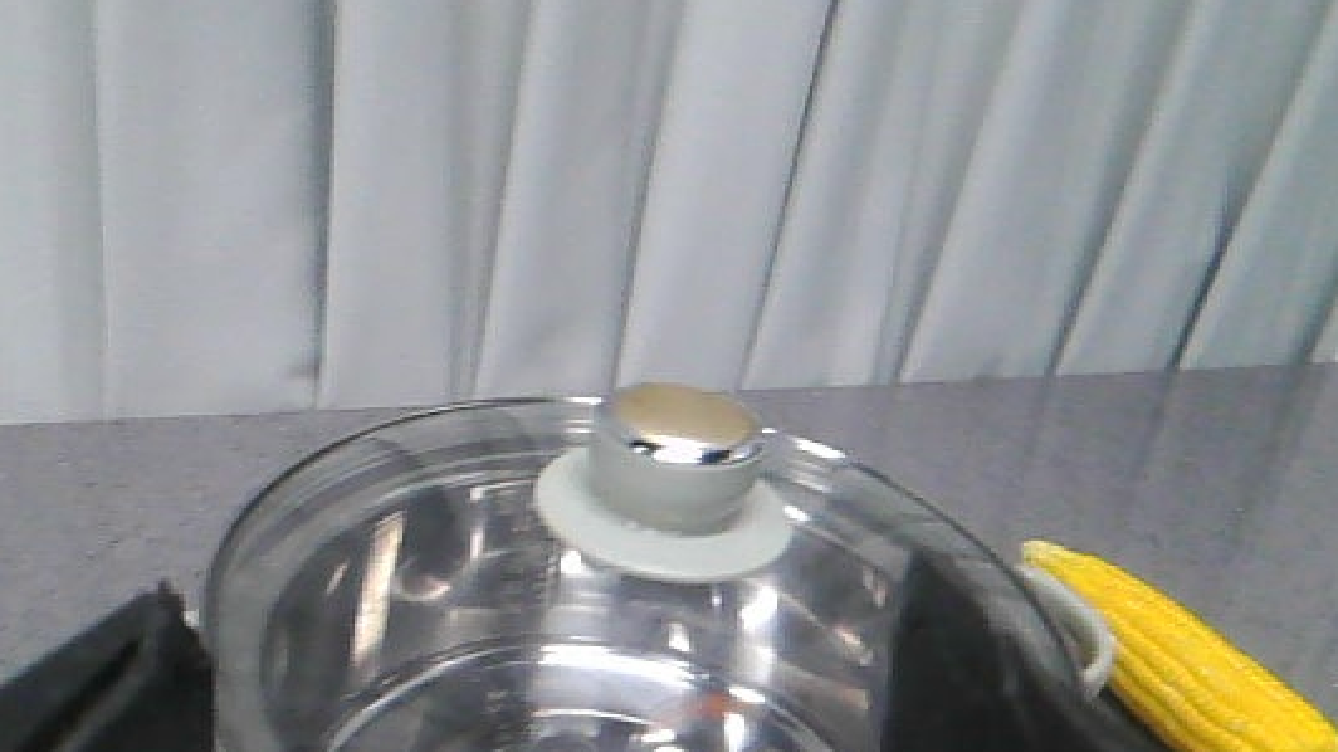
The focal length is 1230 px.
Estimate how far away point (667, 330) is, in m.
0.788
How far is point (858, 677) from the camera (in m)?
0.402
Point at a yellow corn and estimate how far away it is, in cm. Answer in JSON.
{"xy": [1253, 738], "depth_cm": 48.4}
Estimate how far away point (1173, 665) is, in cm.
52.2
